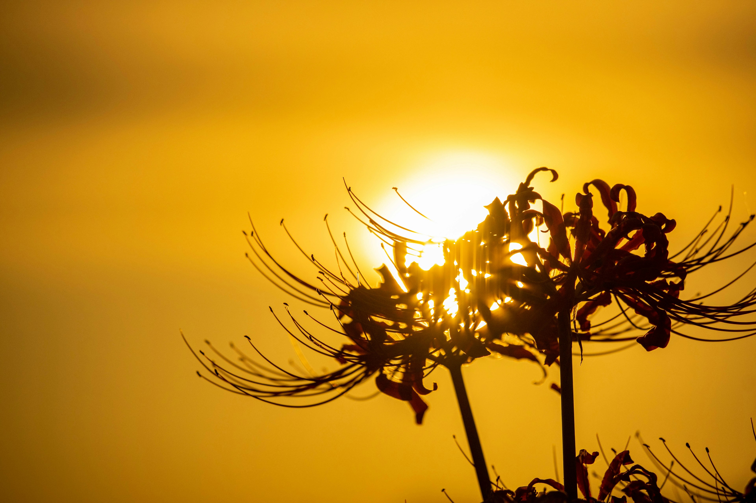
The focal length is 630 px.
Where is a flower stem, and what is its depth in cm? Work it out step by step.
Location: (568, 404)
Opposite edges: (563, 309), (571, 500)
Span in the image = √((571 − 563)² + (500 − 309)²) = 191 px
Real span ≈ 9.4 cm
Distance = focal length × real span / span in the image = 630 × 9.4 / 191 = 31.0 cm
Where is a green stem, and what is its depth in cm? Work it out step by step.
Location: (472, 432)
Opposite edges: (453, 364), (487, 500)
Span in the image = √((487 − 453)² + (500 − 364)²) = 140 px
Real span ≈ 7.1 cm
Distance = focal length × real span / span in the image = 630 × 7.1 / 140 = 31.9 cm
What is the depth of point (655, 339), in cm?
35.1
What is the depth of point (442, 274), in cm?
32.4
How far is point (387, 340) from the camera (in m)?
0.357
